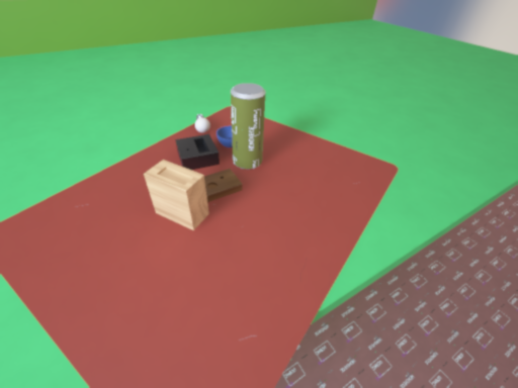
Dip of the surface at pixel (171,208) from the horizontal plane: 90°
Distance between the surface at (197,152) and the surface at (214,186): 8 cm
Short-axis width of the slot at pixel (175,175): 2 cm
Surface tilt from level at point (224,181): 1°
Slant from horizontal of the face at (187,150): 0°
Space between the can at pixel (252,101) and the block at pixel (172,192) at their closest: 11 cm
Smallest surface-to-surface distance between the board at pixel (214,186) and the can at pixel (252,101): 2 cm
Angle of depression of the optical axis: 42°
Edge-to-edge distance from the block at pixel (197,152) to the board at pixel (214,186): 3 cm
